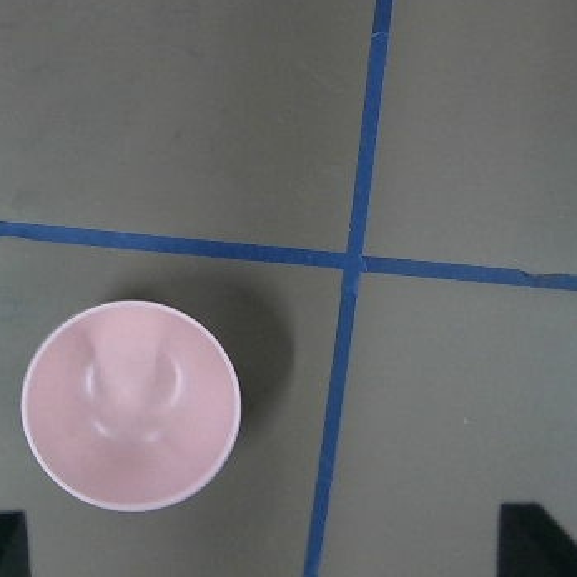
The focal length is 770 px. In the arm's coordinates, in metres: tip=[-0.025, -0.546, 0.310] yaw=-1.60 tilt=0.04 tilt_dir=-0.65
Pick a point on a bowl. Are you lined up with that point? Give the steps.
Bowl: pixel (133, 406)
Going straight down, the gripper lands at: (213, 306)
Gap right in the picture ≈ -0.050 m
Gap up in the picture ≈ -0.061 m
Picture right, in the arm's axes = (cos(yaw), sin(yaw)) = (cos(-1.60), sin(-1.60)) = (-0.029, -1.000)
Picture up, in the arm's axes = (-sin(yaw), cos(yaw)) = (1.000, -0.029)
Move = gap right × picture right + gap up × picture up = -0.050 × (-0.029, -1.000) + (-0.061) × (1.000, -0.029) = (-0.060, 0.052) m
Target = tip + move = (-0.025, -0.546) + (-0.060, 0.052) = (-0.085, -0.494) m
Distance to move = √((-0.060)² + 0.052²) = 0.079 m
Lined up (within 0.02 m)? 0.079 ≥ 0.02, so no
